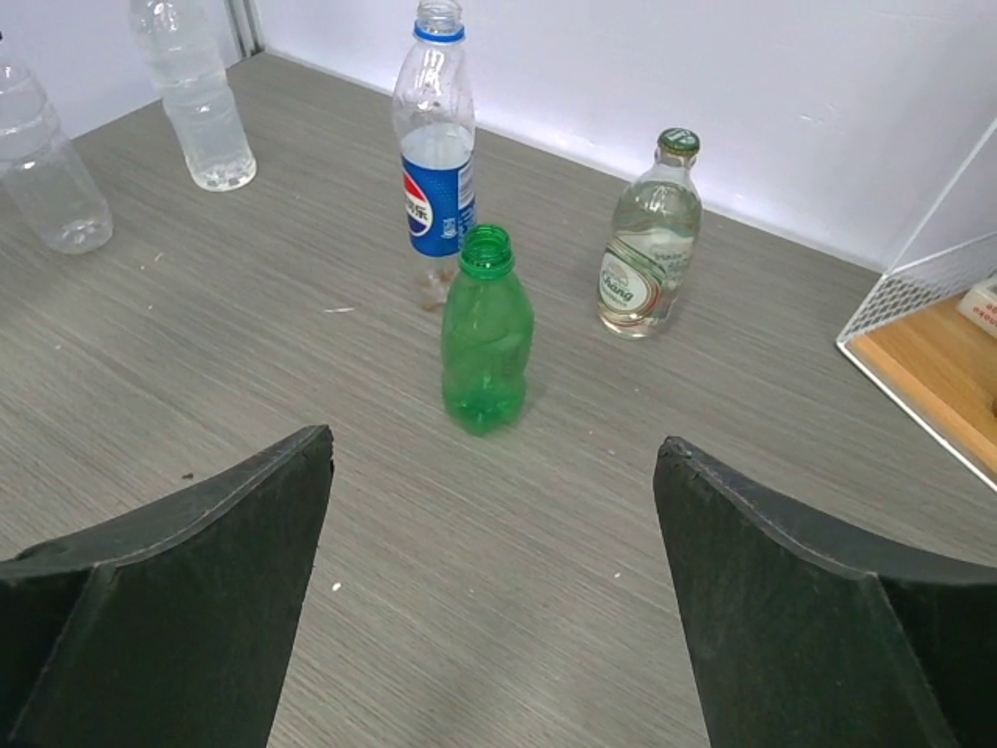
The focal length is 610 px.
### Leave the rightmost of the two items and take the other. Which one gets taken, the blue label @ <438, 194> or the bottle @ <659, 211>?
the blue label

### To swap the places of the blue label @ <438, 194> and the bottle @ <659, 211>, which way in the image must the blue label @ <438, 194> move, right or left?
right

